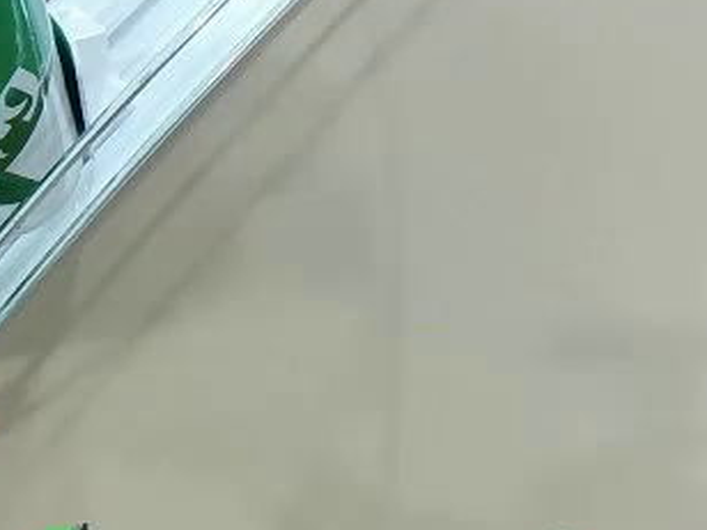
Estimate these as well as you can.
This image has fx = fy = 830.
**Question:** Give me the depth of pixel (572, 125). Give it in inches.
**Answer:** Around 12.2 in.

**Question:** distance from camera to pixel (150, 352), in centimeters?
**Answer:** About 26.0 cm from the camera.

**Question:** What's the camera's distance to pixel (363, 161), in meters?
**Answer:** That's 0.289 m.

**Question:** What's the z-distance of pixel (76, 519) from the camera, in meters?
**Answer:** The camera is 0.244 m from pixel (76, 519).

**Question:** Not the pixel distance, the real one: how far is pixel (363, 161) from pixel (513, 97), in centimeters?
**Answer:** It's about 6.6 cm.

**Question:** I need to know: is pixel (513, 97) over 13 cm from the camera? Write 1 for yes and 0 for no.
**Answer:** 1

